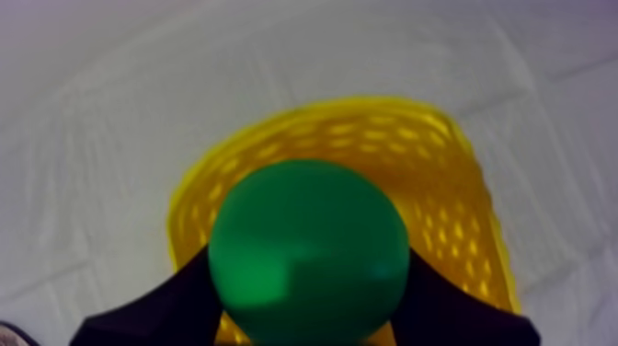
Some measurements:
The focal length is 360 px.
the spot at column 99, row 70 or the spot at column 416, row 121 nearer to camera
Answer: spot at column 416, row 121
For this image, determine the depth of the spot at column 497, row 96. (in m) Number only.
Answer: 0.309
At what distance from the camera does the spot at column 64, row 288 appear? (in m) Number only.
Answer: 0.279
